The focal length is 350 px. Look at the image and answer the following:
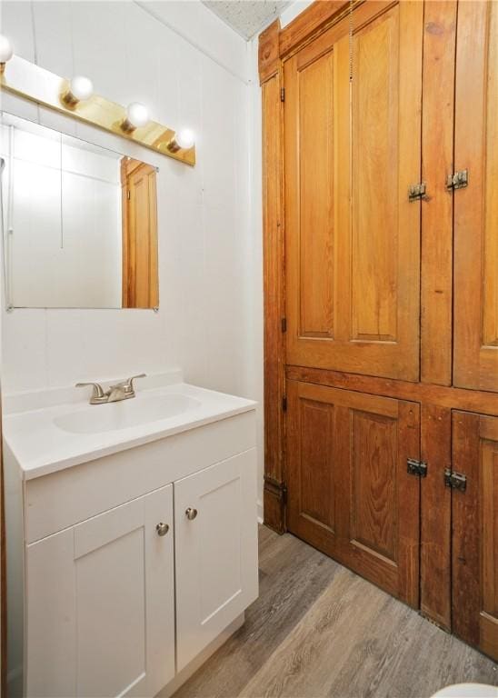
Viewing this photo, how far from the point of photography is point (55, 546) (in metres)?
0.75

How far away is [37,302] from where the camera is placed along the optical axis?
1156 millimetres

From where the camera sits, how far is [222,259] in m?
1.77

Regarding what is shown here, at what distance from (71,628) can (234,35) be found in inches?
97.5

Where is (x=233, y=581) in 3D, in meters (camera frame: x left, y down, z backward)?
(0.05, 0.79, -1.17)

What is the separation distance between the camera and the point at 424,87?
47.3 inches

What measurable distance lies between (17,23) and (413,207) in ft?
4.71

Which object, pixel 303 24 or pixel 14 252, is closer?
pixel 14 252

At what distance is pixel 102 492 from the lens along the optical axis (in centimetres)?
82

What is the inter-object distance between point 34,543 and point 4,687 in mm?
459

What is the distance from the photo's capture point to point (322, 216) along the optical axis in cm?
157

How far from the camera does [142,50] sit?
1400mm

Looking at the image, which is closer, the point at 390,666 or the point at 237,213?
the point at 390,666

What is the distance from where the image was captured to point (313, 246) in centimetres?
161

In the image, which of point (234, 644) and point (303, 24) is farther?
point (303, 24)

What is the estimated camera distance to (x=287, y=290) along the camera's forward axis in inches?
68.7

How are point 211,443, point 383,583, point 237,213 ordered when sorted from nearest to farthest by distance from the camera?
point 211,443
point 383,583
point 237,213

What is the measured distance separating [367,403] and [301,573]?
818 millimetres

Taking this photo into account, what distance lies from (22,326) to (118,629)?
913mm

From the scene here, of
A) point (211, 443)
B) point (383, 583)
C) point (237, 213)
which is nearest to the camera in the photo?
point (211, 443)

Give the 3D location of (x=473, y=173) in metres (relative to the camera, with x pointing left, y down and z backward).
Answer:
(-0.72, -0.56, -1.11)

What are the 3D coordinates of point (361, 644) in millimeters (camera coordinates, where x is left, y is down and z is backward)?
(-388, 1022, -1193)

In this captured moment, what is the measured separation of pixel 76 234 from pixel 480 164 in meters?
1.37
